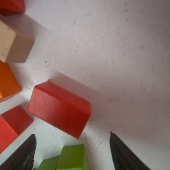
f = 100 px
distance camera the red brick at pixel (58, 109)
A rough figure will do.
Roughly 9cm.
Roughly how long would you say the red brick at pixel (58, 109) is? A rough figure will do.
It comes to about 6cm.
